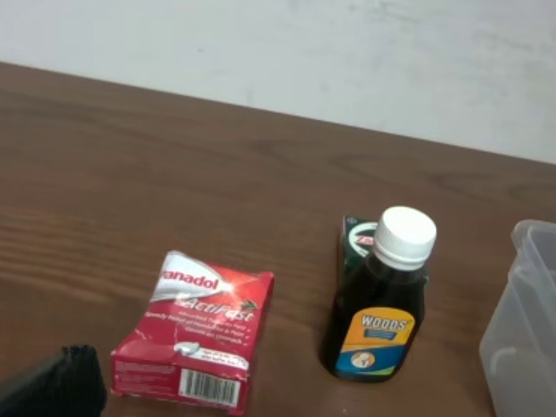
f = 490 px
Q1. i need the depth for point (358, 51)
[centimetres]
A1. 54.9

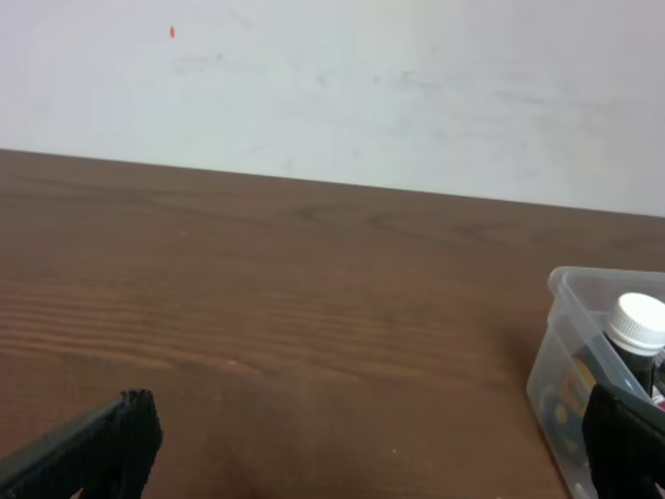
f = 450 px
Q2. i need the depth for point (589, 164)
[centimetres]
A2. 57.9

